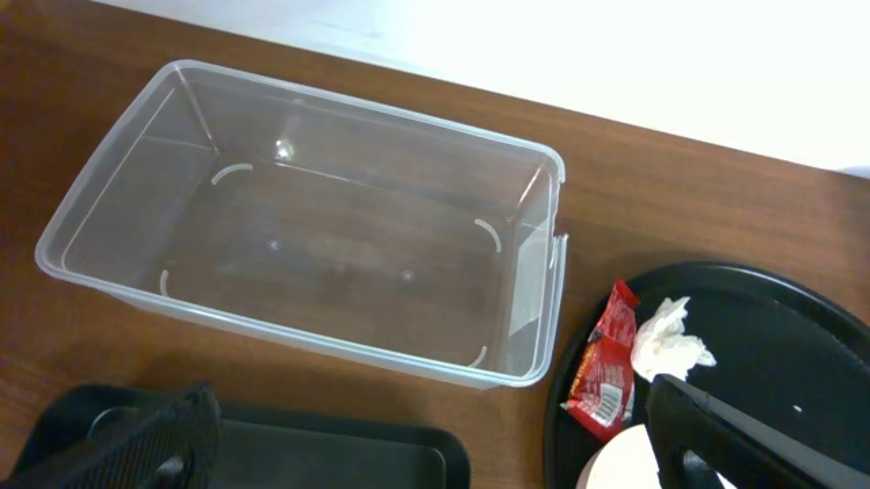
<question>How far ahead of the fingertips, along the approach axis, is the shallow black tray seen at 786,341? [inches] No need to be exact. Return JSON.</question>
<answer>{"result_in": 10}</answer>
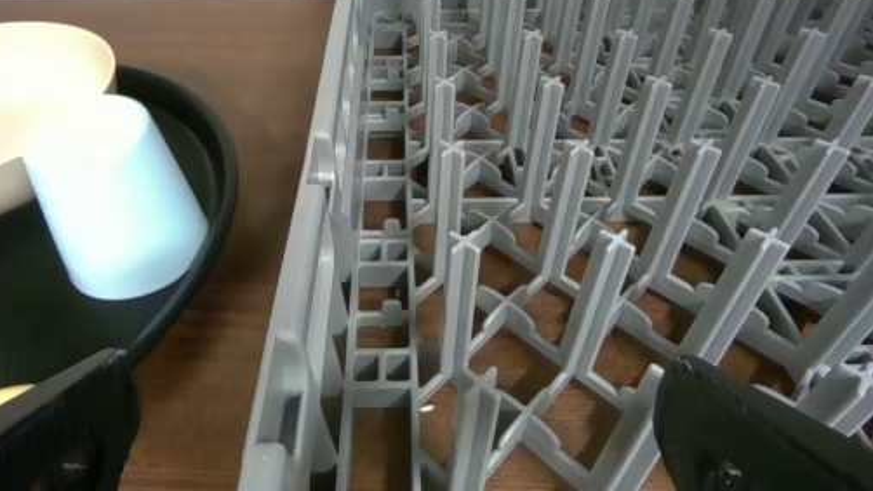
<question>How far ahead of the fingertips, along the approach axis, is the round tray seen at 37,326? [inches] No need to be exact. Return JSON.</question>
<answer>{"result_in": 6}</answer>
